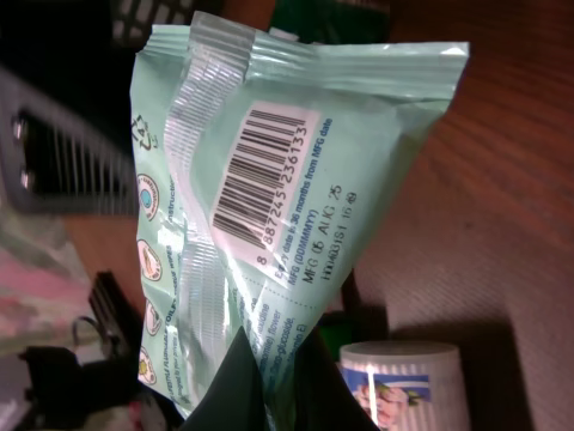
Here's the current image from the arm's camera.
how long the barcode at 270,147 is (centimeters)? 3.2 cm
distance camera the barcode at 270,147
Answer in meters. 0.077 m
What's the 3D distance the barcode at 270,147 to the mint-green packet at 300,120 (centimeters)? 0.8 cm
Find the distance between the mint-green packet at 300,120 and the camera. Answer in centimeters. 7.3 cm
